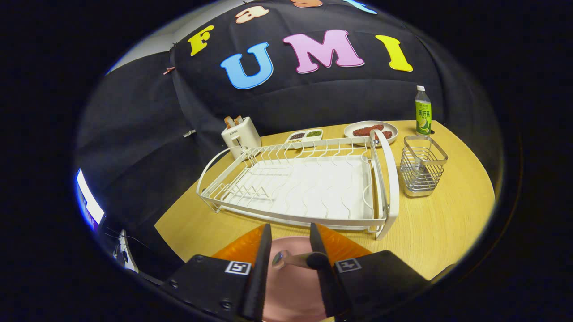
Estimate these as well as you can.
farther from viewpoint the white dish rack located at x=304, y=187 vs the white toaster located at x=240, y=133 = white toaster
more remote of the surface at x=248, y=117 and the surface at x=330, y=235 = surface at x=248, y=117
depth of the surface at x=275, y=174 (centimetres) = 43.2
